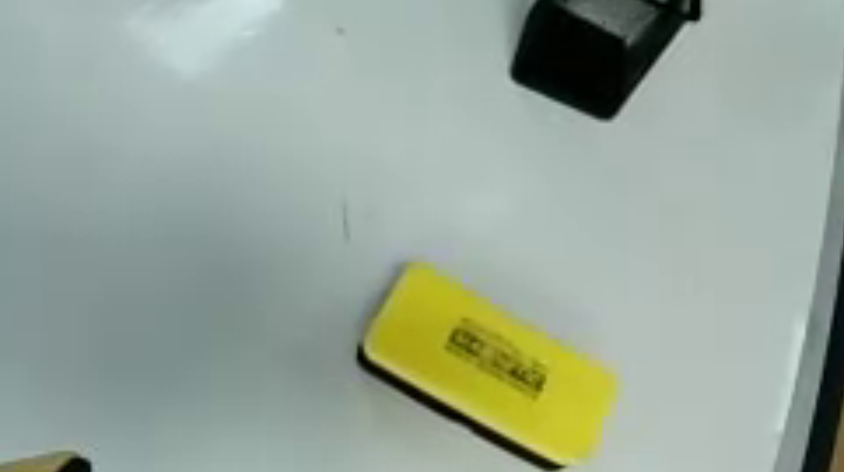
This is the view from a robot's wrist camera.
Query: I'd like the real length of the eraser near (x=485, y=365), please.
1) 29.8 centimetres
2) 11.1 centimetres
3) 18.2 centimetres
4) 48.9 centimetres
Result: 2)
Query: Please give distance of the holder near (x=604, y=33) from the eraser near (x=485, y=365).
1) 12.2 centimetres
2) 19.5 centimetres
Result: 2)
